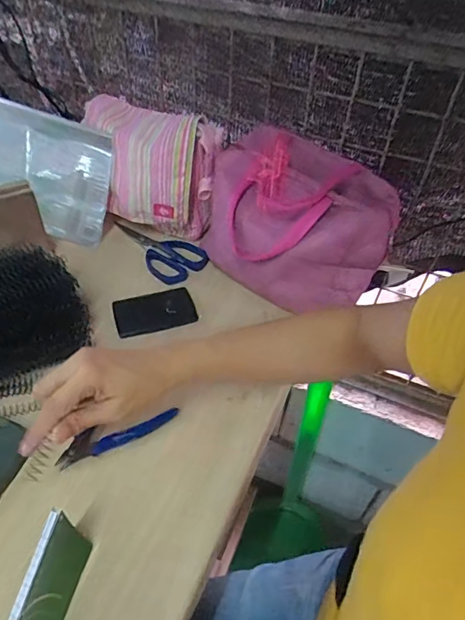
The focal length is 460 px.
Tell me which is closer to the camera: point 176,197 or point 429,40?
point 429,40

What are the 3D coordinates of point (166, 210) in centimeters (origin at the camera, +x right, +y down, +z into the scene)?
(-9.6, -14.5, 67.7)

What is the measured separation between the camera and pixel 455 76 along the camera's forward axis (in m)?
0.589

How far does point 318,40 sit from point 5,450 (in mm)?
587

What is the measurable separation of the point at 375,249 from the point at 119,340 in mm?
337

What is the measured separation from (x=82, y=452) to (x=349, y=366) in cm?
28.0

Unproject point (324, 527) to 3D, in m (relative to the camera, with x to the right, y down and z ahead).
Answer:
(0.246, 0.581, 1.245)

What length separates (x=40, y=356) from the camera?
1.730ft

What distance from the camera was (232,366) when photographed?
444 mm

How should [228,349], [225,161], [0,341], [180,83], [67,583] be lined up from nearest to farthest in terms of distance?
[67,583] → [228,349] → [0,341] → [225,161] → [180,83]

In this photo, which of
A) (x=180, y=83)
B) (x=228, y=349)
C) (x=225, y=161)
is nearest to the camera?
(x=228, y=349)

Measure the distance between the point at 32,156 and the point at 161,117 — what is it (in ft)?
0.664

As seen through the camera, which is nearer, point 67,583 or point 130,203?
point 67,583

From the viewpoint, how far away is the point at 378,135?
663 millimetres

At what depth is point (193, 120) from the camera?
60.8 centimetres

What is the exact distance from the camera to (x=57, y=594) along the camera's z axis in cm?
35.3

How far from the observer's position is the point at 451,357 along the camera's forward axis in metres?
0.321

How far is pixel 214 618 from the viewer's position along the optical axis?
0.556m

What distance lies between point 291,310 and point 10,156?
484 mm

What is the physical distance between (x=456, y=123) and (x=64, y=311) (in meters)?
0.535

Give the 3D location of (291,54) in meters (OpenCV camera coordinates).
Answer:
(0.077, -0.336, 0.617)

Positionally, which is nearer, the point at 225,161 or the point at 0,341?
the point at 0,341

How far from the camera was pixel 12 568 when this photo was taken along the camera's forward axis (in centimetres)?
39.2
